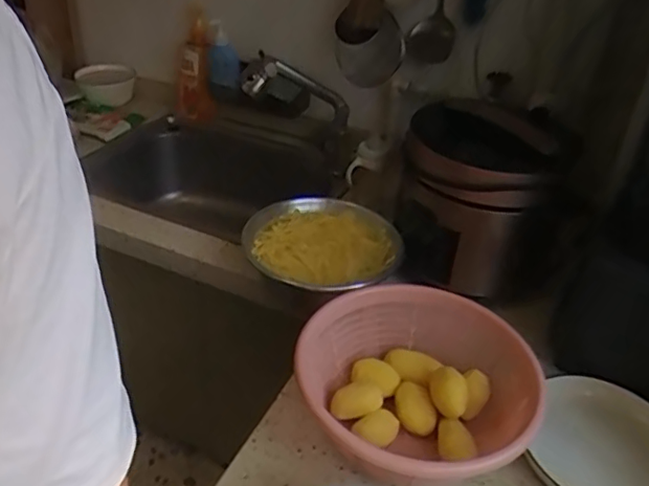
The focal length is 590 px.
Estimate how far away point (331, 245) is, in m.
0.930
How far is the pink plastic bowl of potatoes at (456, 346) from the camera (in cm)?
73.3
